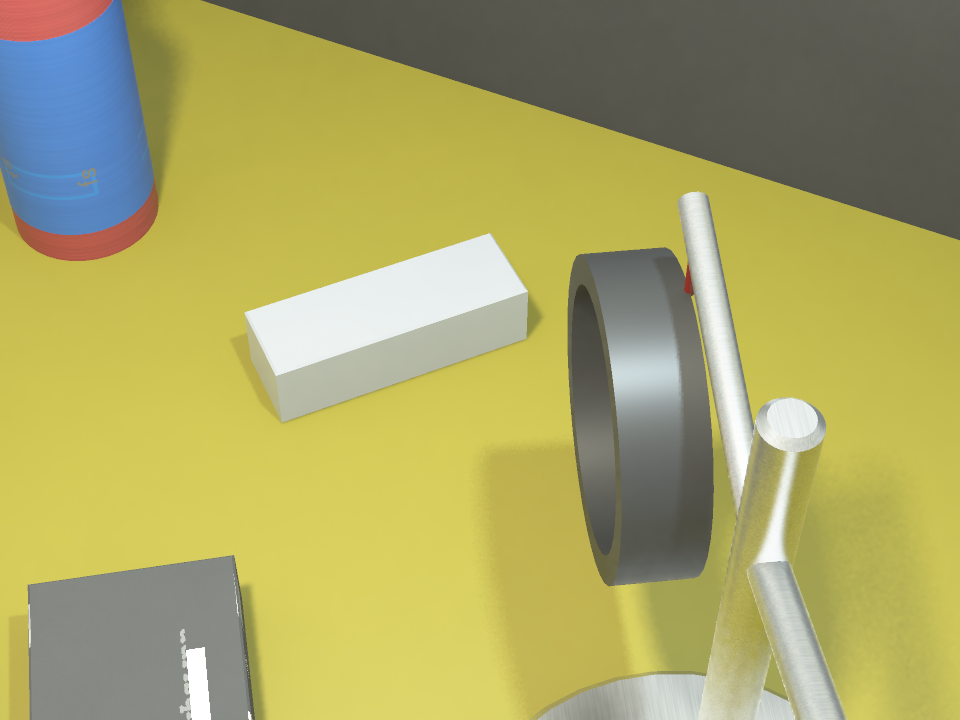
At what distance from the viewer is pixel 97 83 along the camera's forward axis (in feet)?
2.142

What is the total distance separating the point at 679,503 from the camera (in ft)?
1.501

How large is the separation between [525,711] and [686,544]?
0.138 metres

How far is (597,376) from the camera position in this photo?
0.534 meters

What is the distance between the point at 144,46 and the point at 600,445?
36.4cm

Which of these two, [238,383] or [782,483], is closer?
[782,483]

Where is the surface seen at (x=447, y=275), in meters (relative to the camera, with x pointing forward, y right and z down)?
(0.669, -0.012, -0.032)

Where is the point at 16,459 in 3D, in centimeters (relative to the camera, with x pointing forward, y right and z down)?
(64.8, -16.9, 3.6)

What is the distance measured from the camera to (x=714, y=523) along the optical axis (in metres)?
0.630

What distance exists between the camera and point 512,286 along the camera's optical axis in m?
0.665

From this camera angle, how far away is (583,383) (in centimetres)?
53.4

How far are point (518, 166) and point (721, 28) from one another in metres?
0.105

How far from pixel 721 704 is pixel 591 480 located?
107 millimetres

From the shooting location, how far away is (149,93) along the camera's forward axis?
77.8cm

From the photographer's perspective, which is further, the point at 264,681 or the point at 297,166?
the point at 297,166

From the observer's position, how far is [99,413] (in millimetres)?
662

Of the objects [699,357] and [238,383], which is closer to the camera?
[699,357]
